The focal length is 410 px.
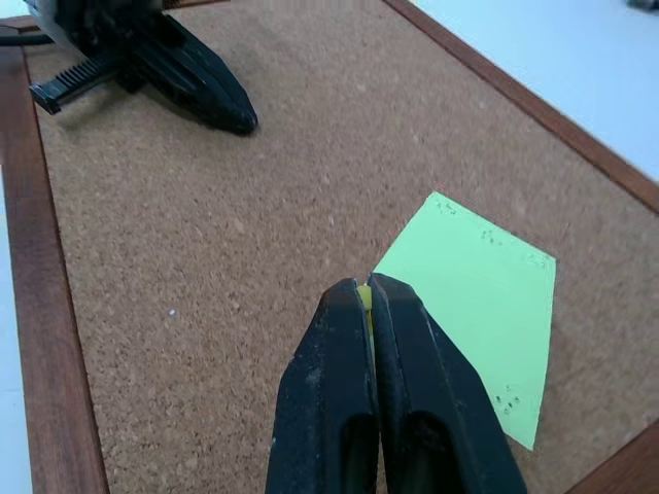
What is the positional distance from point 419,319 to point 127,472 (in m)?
0.106

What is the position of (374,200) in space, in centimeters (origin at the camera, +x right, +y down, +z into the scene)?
(2.5, -2.3, 19.5)

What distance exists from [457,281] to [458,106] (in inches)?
6.07

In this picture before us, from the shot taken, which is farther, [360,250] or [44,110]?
[44,110]

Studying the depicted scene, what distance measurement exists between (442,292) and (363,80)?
6.86 inches

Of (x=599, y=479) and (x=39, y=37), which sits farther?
(x=39, y=37)

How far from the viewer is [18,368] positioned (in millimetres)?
141

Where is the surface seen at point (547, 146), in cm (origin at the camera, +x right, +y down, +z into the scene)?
(13.1, -5.8, 23.0)

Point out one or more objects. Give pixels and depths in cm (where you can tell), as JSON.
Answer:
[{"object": "yellow pushpin", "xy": [366, 298]}, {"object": "note", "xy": [474, 310], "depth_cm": 13.1}]

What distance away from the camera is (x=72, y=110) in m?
0.221

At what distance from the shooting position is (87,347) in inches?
5.65

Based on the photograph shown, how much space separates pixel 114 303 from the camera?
0.507ft

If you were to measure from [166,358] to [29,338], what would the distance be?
51 mm

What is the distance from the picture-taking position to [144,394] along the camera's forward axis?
5.34 inches

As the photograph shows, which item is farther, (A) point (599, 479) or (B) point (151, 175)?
(B) point (151, 175)

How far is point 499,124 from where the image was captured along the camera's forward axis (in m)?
0.240

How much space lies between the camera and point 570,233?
0.629ft

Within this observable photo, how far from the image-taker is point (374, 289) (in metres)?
0.091
